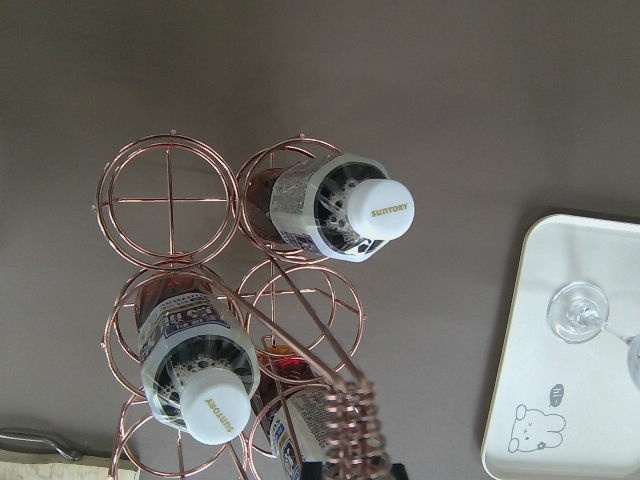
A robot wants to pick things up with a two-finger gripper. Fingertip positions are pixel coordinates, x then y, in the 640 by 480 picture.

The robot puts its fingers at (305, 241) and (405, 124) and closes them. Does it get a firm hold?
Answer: No

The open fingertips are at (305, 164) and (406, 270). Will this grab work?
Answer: Yes

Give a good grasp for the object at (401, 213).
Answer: [[328, 147], [390, 280]]

